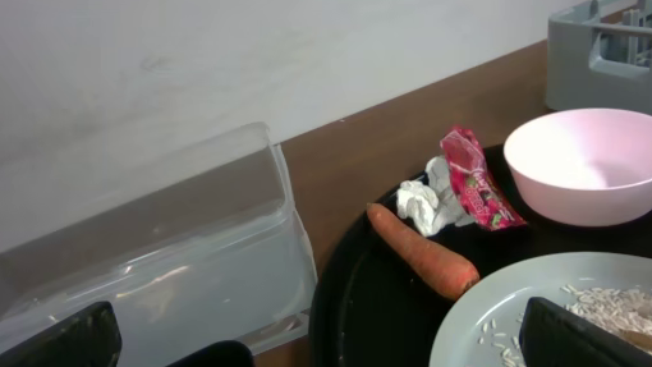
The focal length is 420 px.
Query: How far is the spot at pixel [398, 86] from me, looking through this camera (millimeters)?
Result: roughly 652 mm
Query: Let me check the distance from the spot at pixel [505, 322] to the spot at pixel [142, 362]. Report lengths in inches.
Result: roughly 9.8 in
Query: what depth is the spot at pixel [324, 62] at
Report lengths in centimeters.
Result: roughly 60.2 cm
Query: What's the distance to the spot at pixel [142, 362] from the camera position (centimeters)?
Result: roughly 29.4 cm
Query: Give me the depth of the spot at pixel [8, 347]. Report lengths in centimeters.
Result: roughly 25.3 cm
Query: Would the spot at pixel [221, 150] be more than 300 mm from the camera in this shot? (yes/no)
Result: yes
